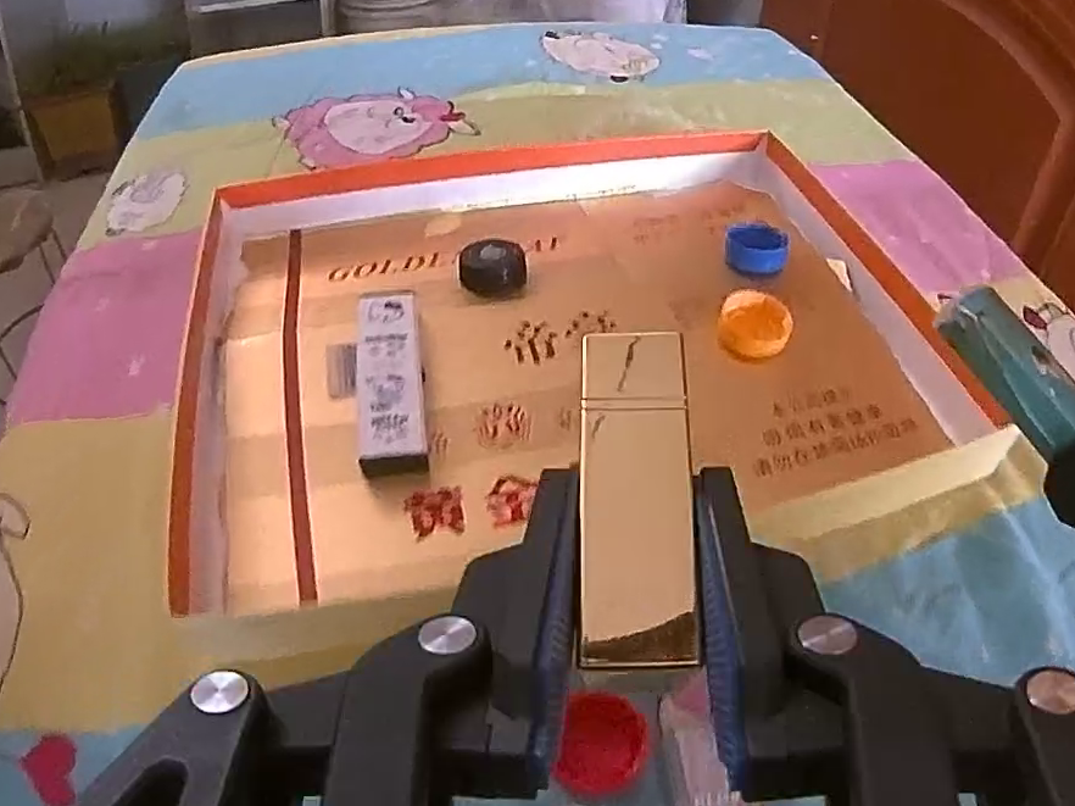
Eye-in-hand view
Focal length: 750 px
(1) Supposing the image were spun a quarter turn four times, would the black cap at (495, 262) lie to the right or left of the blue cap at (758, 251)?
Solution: left
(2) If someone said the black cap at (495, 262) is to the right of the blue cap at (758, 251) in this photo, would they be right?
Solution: no
